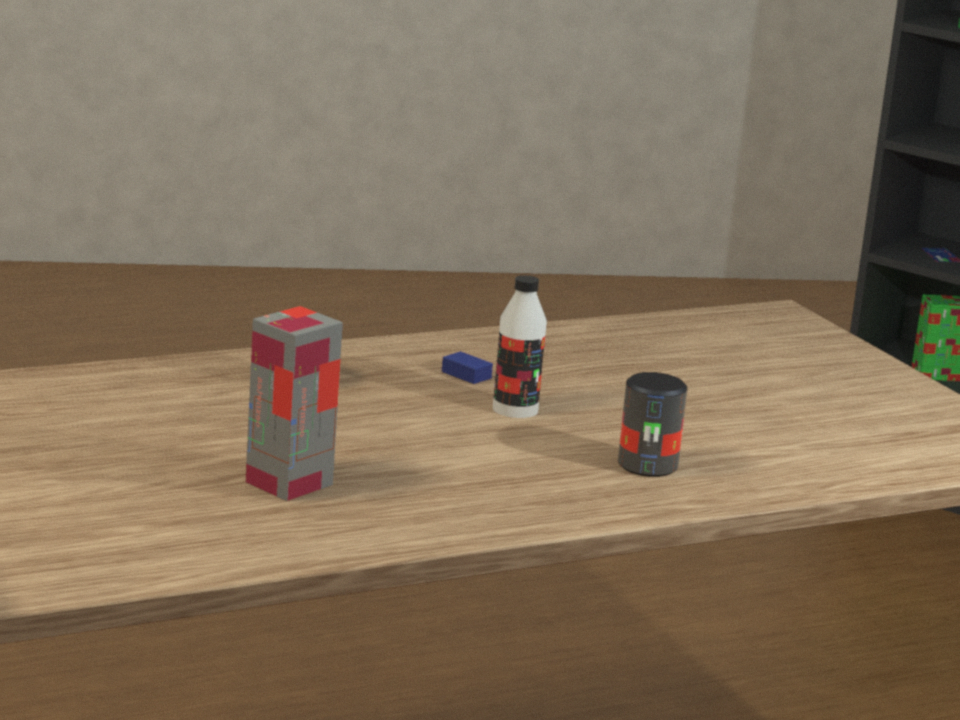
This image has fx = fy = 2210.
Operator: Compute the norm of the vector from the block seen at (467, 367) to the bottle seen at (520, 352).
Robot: 0.15 m
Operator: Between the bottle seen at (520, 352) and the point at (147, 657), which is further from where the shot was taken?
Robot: the point at (147, 657)
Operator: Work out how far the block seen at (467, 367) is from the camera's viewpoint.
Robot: 2.90 m
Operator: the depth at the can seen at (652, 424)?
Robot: 2.62 m
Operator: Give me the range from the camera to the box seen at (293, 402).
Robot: 2.46 m
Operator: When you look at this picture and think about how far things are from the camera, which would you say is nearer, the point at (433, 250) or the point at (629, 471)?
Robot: the point at (629, 471)
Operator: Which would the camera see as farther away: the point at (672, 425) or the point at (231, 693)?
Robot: the point at (231, 693)
